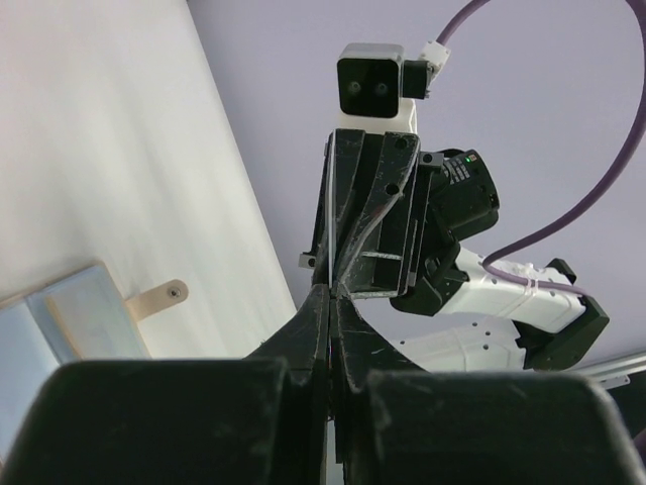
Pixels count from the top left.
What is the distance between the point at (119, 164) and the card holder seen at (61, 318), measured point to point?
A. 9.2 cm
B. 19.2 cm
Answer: B. 19.2 cm
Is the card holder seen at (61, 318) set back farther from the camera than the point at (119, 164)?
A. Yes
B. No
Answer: B. No
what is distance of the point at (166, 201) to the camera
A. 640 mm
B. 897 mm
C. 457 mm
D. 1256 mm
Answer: C. 457 mm
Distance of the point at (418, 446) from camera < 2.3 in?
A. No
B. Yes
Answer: B. Yes
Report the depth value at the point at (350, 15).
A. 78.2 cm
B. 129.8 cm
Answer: A. 78.2 cm
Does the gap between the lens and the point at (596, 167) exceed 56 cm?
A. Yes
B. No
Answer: A. Yes
